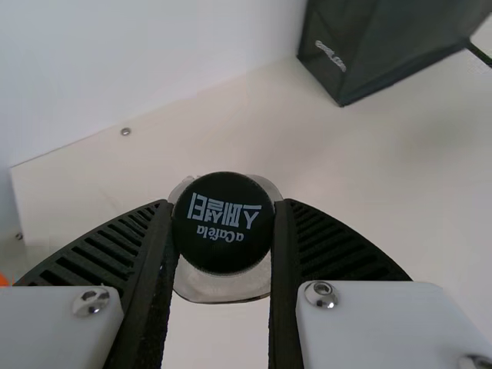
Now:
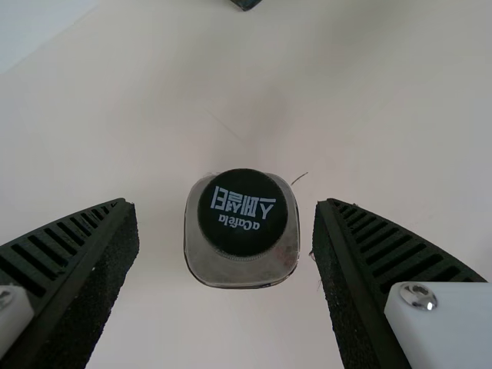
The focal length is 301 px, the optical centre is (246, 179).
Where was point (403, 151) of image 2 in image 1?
[440, 251]
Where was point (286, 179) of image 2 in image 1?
hidden
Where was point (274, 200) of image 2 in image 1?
moved
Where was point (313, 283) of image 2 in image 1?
hidden
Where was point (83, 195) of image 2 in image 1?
hidden
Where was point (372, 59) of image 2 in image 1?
[431, 171]
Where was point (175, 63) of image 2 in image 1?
[279, 133]
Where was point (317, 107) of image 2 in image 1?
[377, 195]
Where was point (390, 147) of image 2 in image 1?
[429, 244]
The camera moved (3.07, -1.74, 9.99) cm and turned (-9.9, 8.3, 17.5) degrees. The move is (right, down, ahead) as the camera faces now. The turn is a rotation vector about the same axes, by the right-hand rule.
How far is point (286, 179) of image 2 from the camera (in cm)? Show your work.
In image 1: hidden, so can't triangulate
Estimated depth ≈ 30.3 cm
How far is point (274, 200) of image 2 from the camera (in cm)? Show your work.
In image 1: it moved, so can't triangulate
Estimated depth ≈ 12.4 cm
